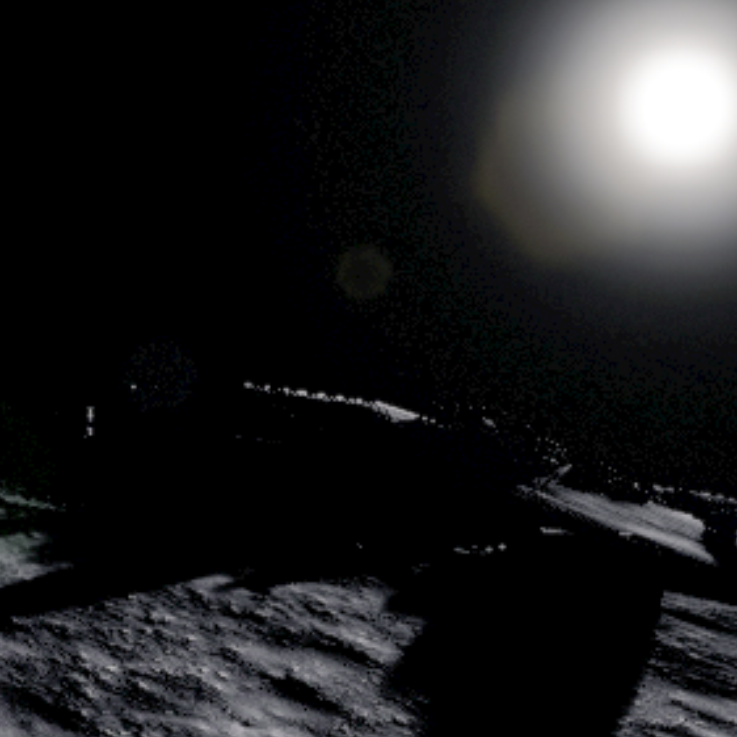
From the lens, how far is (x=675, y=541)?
1758cm

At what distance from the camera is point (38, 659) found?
5871mm

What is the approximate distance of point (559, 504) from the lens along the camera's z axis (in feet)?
56.9

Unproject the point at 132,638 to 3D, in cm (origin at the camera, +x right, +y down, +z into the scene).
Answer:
(-192, 215, 662)

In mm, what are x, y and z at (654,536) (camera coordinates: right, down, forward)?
(5376, 3244, 17293)

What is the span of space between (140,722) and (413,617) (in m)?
4.18

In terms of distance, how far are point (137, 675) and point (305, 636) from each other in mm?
1905

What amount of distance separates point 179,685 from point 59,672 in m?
0.85

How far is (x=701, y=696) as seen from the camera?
27.6 feet

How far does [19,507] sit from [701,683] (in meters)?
7.48

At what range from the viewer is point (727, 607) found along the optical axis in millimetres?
13158

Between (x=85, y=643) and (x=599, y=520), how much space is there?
40.9ft

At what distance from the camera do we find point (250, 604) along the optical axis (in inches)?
317

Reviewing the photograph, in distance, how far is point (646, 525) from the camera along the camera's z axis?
18668mm

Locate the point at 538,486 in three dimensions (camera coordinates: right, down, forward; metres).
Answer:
(3.51, 2.55, 18.90)

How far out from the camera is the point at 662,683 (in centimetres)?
857

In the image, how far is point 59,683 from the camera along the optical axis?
221 inches

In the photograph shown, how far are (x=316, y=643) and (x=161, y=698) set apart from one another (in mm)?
1940
